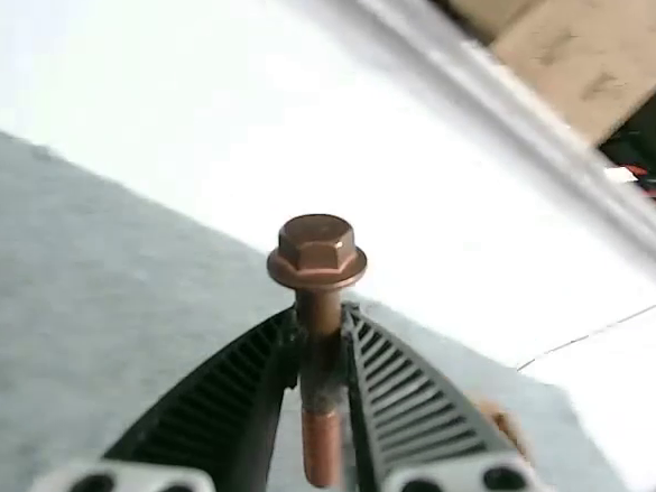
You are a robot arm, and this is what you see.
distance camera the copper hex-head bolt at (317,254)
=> ~0.120 m
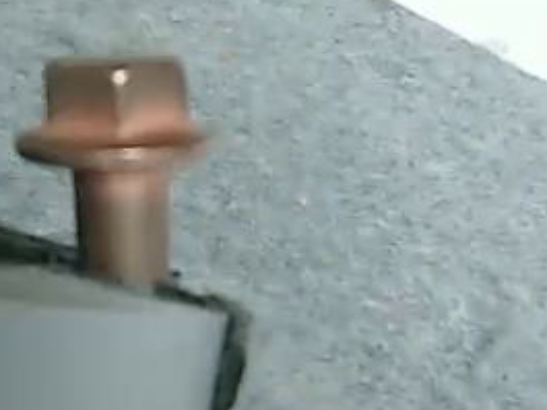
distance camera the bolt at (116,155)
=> ~0.092 m
